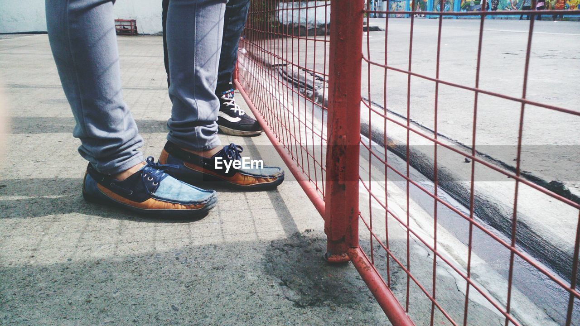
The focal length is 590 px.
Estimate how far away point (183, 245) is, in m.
1.067
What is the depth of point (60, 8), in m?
1.007
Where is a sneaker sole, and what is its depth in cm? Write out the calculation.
Position in the image: (157, 212)
Edge pixels: (83, 198), (207, 212)
Size in the image = sqrt((207 - 83)^2 + (212 - 198)^2) = 125 px
Actual size: about 24.2 cm
Distance = focal length * actual size / size in the image = 590 * 24.2 / 125 = 114.2 cm
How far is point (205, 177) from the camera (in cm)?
129.3
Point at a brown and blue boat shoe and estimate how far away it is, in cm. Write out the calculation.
Position in the image: (148, 193)
Edge pixels: (83, 183), (215, 202)
Size in the image = sqrt((215 - 83)^2 + (202 - 183)^2) = 133 px
Actual size: about 26.0 cm
Distance = focal length * actual size / size in the image = 590 * 26.0 / 133 = 115.3 cm
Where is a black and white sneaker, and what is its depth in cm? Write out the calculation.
Position in the image: (235, 117)
Edge pixels: (217, 94), (250, 135)
Size in the image = sqrt((250 - 217)^2 + (135 - 94)^2) = 53 px
Actual size: about 15.3 cm
Distance = focal length * actual size / size in the image = 590 * 15.3 / 53 = 170.3 cm
